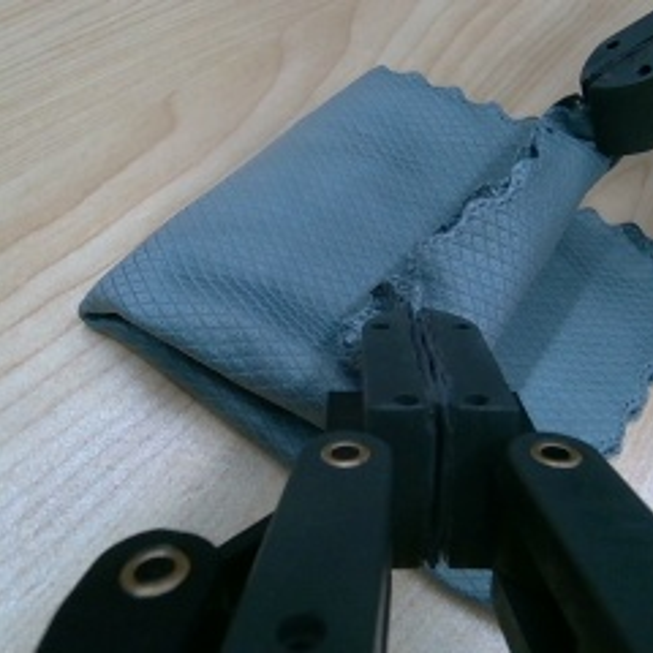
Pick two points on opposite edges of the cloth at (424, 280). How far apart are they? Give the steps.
True span: about 11.9 cm
Edge pixels: (254, 161), (626, 422)
Apparent span = sqrt((626 - 254)^2 + (422 - 161)^2) = 454 px
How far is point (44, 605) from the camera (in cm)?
10.6
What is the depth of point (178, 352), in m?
0.124
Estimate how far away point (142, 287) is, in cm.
11.5
